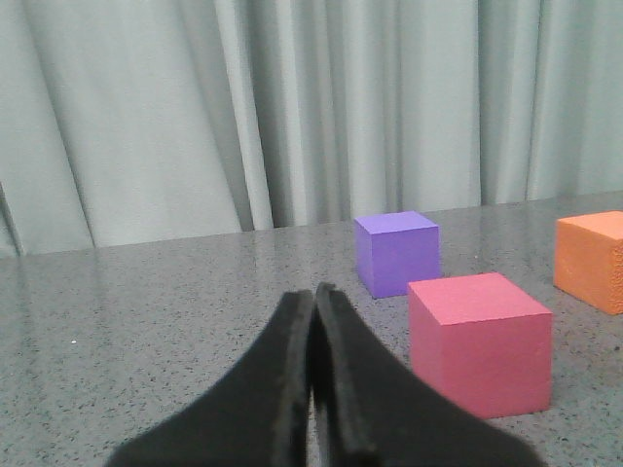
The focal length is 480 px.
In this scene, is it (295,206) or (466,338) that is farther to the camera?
(295,206)

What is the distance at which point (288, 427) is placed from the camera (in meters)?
0.062

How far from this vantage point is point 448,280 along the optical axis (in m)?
0.298

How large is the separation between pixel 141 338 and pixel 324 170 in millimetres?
387

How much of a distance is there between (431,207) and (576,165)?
0.801 feet

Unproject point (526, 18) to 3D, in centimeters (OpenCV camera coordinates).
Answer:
(28.5, -25.7, 64.2)

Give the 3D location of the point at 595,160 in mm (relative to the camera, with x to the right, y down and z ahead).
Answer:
(437, -80, 745)

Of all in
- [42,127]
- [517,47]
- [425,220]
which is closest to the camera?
[425,220]

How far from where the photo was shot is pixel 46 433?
0.279m

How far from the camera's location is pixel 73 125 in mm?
622

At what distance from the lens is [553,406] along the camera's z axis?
26.6 cm

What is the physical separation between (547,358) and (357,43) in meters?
0.485

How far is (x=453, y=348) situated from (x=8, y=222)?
619 millimetres

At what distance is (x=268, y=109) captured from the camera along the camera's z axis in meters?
0.666

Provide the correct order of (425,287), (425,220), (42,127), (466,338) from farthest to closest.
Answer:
(42,127) → (425,220) → (425,287) → (466,338)

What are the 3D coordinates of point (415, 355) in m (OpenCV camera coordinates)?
(0.064, 0.090, 0.300)

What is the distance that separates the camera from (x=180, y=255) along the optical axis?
0.589 metres

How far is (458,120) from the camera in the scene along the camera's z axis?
0.666 m

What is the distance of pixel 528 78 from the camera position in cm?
66.6

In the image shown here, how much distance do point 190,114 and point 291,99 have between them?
135mm

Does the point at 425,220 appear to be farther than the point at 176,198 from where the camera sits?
No

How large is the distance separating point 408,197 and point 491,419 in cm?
48.0

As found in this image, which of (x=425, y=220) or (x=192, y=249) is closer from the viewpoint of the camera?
(x=425, y=220)
